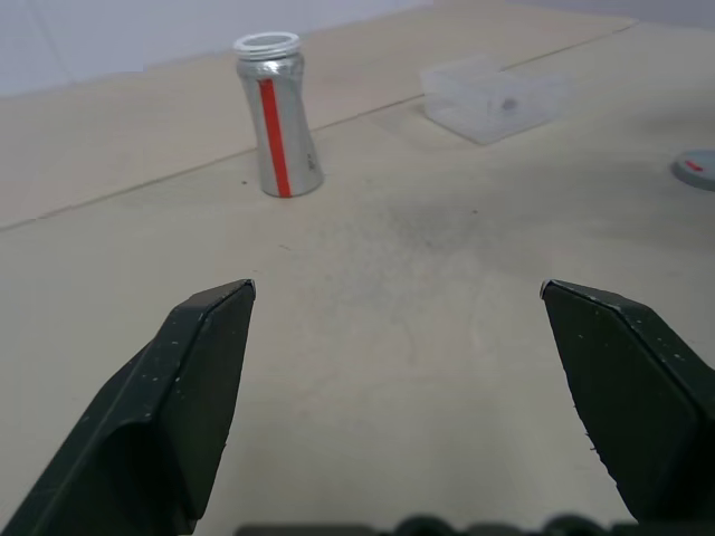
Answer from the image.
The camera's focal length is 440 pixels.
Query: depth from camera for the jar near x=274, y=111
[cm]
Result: I'd say 30.3 cm.
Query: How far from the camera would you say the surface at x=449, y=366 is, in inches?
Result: Maybe 8.1 in.
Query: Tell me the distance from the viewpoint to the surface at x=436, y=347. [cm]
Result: I'd say 21.7 cm.
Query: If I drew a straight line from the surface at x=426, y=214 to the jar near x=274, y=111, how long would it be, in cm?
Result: Around 12.7 cm, point to point.
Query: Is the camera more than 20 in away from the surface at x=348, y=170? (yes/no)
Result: No.
